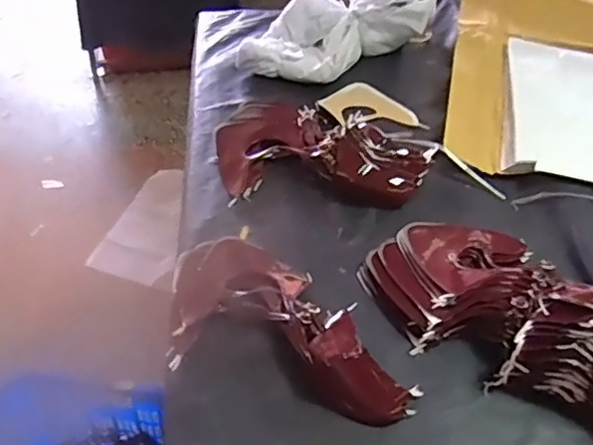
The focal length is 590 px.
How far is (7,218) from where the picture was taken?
175.3cm

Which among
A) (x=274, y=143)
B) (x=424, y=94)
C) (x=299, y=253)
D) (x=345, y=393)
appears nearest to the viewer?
(x=345, y=393)

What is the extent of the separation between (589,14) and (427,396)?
938mm

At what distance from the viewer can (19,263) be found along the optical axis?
164.0 centimetres

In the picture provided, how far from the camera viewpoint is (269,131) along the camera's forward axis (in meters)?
0.99

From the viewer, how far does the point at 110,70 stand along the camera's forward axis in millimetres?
2298

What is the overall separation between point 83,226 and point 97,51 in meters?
0.85

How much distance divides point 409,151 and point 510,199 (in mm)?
172

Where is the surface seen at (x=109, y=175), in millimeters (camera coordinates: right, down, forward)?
(-638, -157, 1965)

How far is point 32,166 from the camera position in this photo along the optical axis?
6.386ft

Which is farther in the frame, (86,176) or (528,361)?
(86,176)

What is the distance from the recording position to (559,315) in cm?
65.5

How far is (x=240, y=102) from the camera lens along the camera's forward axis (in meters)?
1.10

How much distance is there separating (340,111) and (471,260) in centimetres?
39.8

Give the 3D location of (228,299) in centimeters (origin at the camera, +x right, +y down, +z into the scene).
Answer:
(-9.0, 10.1, 75.9)

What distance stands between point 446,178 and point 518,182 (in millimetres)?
111

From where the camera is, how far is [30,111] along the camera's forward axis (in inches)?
85.85

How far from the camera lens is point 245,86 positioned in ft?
3.73

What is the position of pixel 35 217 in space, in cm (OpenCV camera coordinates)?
(-81.5, -1.5, 177.1)

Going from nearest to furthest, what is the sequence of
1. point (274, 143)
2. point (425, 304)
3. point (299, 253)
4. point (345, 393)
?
1. point (345, 393)
2. point (425, 304)
3. point (299, 253)
4. point (274, 143)

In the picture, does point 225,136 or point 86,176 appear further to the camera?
point 86,176

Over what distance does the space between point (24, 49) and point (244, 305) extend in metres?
2.21

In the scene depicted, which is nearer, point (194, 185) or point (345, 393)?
point (345, 393)
